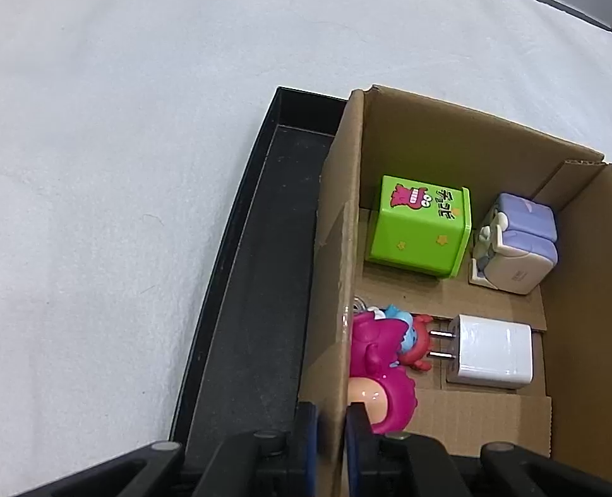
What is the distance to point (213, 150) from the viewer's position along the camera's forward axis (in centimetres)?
31.3

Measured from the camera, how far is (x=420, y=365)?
0.248 meters

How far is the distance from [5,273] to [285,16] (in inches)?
12.49

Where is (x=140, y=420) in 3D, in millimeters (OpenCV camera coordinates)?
(-88, 88, 225)

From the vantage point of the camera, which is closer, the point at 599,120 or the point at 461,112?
the point at 461,112

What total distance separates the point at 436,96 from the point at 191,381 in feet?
0.981

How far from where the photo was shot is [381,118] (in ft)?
0.762

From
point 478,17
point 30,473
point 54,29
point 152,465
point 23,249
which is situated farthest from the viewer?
point 478,17

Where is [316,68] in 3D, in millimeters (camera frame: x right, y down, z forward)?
(7, -149, 369)

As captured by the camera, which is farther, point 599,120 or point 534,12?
point 534,12

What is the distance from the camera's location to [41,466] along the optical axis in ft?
0.667

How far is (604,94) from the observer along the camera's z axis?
42.3cm

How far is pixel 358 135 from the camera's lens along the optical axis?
0.647 feet

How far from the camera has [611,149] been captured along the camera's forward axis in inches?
15.19

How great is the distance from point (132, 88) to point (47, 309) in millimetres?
183

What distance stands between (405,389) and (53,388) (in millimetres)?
188

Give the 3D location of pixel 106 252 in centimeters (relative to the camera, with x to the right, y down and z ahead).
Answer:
(-12.1, 0.0, 26.7)

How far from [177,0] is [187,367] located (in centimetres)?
35.2

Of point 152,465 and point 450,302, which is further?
point 450,302

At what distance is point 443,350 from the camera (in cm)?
25.8

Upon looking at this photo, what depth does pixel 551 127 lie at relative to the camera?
0.384 metres

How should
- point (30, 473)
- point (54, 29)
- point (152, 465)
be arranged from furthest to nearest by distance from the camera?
point (54, 29), point (30, 473), point (152, 465)

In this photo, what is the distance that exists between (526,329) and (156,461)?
22.8 centimetres
